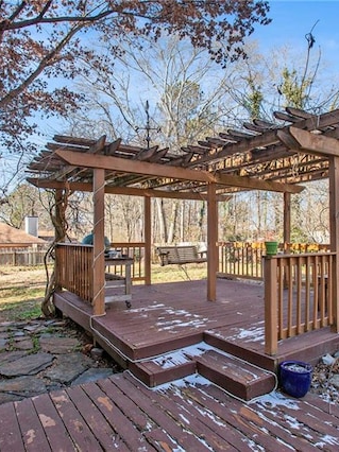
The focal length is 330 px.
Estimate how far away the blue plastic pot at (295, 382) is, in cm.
273.8
